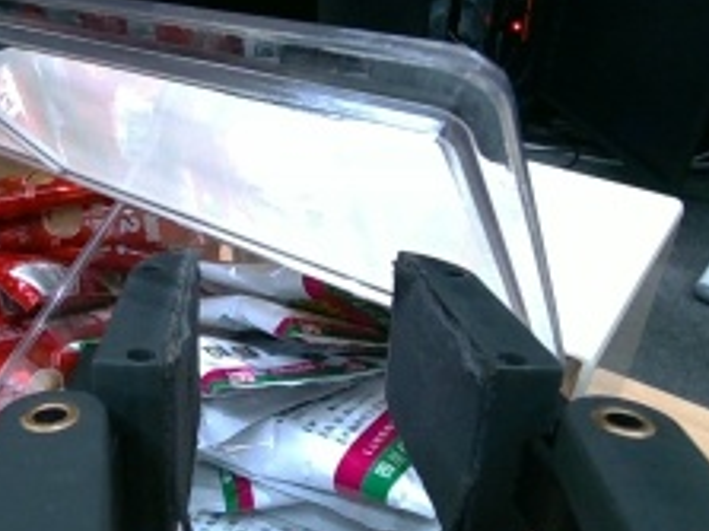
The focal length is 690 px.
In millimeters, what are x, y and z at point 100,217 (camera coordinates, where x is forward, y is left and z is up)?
(224, 86, 16)

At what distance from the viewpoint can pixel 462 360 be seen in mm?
83

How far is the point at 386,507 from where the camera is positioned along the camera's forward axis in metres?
0.14

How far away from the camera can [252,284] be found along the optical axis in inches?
7.68

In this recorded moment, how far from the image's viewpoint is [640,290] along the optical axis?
0.517ft

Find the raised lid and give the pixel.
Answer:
[252,144]

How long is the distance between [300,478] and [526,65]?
1.96 meters

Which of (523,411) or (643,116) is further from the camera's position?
(643,116)

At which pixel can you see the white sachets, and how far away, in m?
[316,443], 0.157 m

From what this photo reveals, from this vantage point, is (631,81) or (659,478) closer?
(659,478)

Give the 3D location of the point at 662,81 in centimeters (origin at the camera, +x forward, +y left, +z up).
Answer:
(159.6, -64.1, 38.9)

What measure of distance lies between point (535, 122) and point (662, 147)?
49.2 cm

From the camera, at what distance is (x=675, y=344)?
142.7 centimetres

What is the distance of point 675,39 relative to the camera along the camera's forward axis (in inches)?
60.40

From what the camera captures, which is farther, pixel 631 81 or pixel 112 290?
pixel 631 81

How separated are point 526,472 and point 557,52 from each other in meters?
2.03

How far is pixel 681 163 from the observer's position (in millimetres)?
1584

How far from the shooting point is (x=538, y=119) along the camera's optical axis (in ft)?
6.80

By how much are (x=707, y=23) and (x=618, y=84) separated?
29.4 cm
